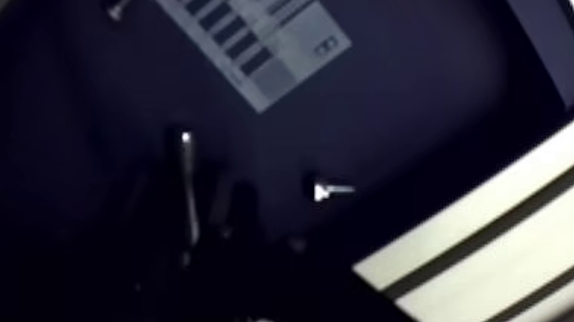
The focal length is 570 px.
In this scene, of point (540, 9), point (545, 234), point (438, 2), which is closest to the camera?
point (540, 9)

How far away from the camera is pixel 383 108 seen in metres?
0.171

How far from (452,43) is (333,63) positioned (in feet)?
0.119

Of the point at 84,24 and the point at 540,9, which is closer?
the point at 540,9

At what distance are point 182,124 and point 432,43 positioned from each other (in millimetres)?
80

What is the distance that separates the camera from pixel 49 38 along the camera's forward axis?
0.158 m

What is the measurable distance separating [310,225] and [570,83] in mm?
98

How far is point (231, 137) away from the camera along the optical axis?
176 millimetres

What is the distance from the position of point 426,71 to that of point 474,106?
2.1 cm

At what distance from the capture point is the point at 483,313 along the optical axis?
0.757ft

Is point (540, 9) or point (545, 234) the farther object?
point (545, 234)

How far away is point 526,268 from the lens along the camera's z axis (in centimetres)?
21.8

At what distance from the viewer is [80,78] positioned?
0.543ft

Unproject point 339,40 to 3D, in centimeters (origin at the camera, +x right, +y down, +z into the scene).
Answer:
(1.5, -3.5, 16.0)

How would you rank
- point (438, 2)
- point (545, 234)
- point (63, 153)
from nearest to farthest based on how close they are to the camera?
1. point (438, 2)
2. point (63, 153)
3. point (545, 234)

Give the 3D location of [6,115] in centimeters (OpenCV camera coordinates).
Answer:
(-9.4, -1.4, 17.1)

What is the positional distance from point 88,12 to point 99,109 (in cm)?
3.2

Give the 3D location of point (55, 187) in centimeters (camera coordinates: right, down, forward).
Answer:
(-8.1, 1.0, 18.6)

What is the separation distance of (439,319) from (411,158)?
9.1 cm

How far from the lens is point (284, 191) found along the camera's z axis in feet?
0.611

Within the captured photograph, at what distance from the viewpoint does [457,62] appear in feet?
0.536

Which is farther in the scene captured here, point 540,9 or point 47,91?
point 47,91

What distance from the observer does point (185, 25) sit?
0.517 feet
